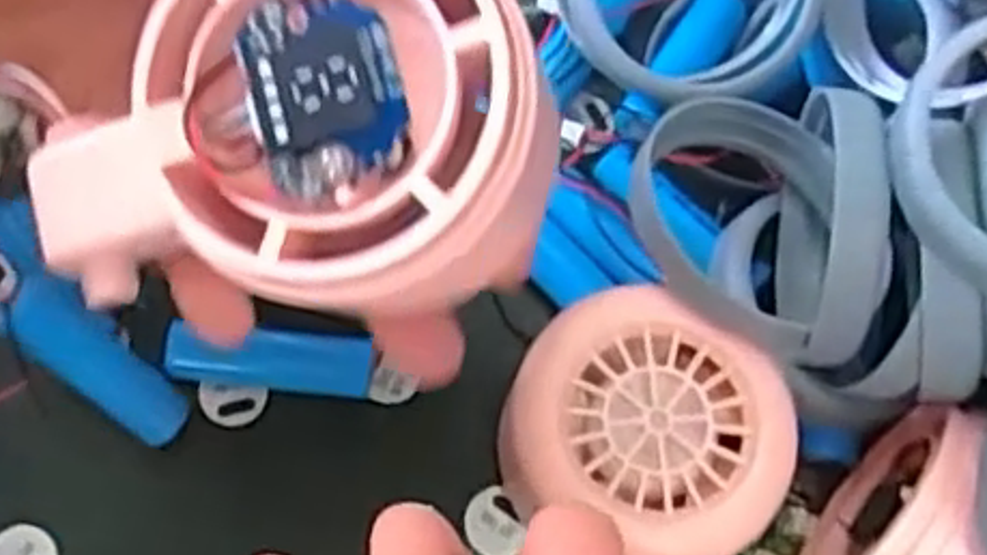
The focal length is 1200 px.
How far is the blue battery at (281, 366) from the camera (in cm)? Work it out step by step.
Endpoints: (164, 349), (375, 367)
True span ≈ 5.1 cm
Span in pixels = √((375 − 164)² + (367 − 349)²) = 212 px
Depth = focal length × true span / span in pixels = 1200 × 5.1 / 212 = 28.9 cm
